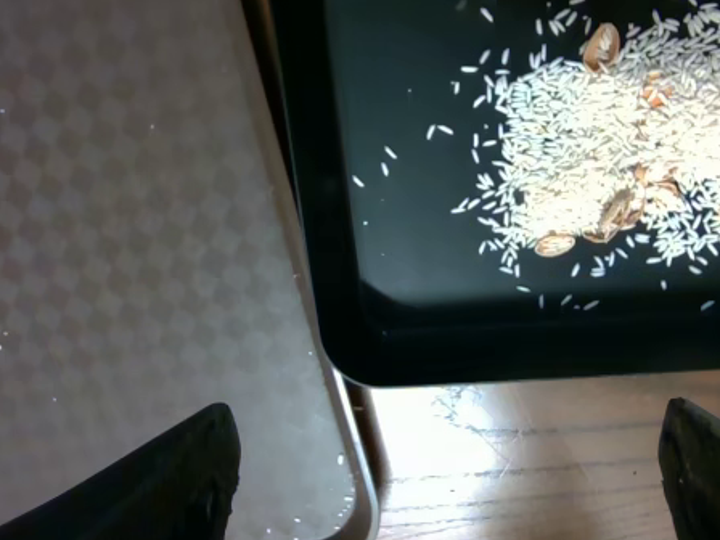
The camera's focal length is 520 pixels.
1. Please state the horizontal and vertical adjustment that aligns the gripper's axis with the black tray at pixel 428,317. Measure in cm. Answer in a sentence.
The alignment correction needed for the black tray at pixel 428,317 in gripper coordinates is 0.6 centimeters left and 6.1 centimeters down.
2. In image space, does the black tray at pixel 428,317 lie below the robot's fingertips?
No.
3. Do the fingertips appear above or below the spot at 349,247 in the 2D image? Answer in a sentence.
In the 2D image, the fingertips are below the spot at 349,247.
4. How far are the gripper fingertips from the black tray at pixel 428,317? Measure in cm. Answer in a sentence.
The Euclidean distance from the gripper fingertips to the black tray at pixel 428,317 is 15.9 centimeters.
